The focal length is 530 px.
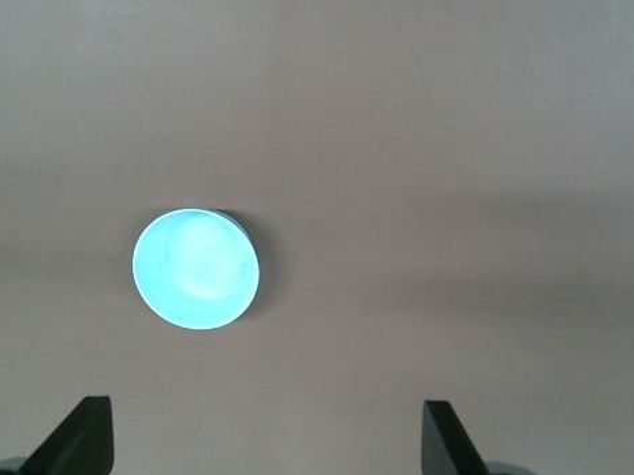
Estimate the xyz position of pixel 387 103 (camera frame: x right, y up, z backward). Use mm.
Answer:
(64, 123, -481)

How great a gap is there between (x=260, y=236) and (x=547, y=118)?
0.951 feet

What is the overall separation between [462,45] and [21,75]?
407mm

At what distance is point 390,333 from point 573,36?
0.33m

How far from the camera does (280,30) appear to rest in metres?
0.47

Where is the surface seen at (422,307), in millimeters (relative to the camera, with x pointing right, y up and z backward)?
(107, -71, -538)

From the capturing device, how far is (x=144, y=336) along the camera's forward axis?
0.56m

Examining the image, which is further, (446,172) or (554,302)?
(554,302)

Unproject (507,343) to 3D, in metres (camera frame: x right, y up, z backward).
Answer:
(0.194, -0.108, -0.545)

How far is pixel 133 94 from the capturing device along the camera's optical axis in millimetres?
486

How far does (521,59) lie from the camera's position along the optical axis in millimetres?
465

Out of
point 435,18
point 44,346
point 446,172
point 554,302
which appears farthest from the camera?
point 44,346

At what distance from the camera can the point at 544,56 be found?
1.522ft

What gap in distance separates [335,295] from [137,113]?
0.856 feet

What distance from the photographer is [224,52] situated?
1.548 ft

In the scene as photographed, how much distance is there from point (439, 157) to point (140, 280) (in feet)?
1.00

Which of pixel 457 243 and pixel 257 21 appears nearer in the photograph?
pixel 257 21

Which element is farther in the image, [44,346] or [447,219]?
[44,346]

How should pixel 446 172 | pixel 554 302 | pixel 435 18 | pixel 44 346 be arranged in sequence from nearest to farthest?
1. pixel 435 18
2. pixel 446 172
3. pixel 554 302
4. pixel 44 346

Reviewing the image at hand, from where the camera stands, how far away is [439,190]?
0.50 metres

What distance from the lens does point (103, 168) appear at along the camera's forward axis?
1.665 feet

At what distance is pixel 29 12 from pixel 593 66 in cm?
51.0

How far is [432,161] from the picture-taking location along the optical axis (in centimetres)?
49.5
